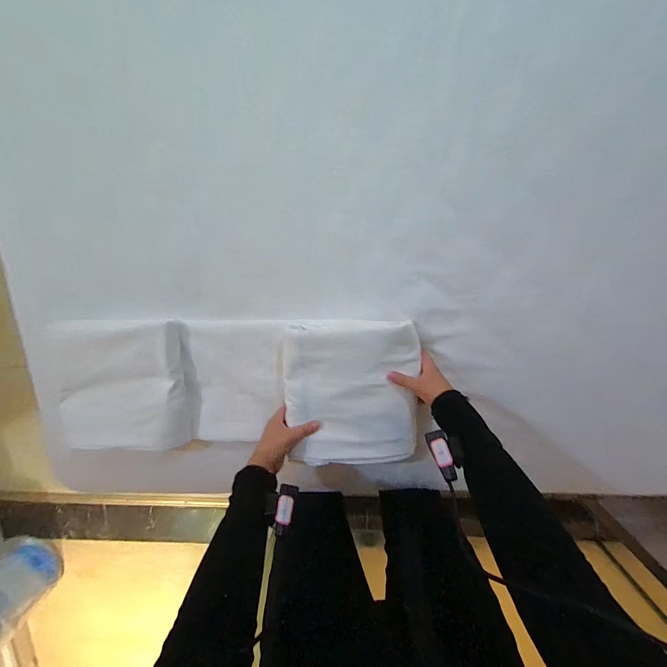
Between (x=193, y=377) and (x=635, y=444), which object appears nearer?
(x=635, y=444)

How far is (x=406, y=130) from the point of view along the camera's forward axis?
518 mm

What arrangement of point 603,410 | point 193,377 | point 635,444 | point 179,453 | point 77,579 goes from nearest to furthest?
1. point 635,444
2. point 603,410
3. point 193,377
4. point 179,453
5. point 77,579

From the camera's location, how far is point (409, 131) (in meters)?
0.519

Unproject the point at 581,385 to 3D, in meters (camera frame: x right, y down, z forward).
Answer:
(0.423, 0.089, 0.518)

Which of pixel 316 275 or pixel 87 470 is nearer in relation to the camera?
pixel 316 275

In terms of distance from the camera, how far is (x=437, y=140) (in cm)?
52.6

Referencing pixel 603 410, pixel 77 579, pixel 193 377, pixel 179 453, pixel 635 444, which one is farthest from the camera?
pixel 77 579

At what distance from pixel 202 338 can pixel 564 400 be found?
0.675 metres

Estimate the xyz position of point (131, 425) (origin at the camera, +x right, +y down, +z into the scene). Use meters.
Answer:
(-0.393, 0.178, 0.604)

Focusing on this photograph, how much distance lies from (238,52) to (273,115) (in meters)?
0.111

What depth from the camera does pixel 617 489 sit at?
46.5 centimetres

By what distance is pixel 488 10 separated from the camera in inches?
18.69

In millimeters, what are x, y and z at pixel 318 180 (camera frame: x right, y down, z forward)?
(-28, -279, 557)

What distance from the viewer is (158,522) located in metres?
1.334

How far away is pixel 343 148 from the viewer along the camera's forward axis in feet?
1.765

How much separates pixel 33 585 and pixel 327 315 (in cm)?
179.0

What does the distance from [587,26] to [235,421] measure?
88.6 cm

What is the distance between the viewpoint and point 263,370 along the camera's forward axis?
0.601 meters

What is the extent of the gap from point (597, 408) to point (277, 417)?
53.8 cm

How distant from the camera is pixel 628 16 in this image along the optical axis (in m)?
0.450

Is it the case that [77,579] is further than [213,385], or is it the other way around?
[77,579]

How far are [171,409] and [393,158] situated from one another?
0.617 meters
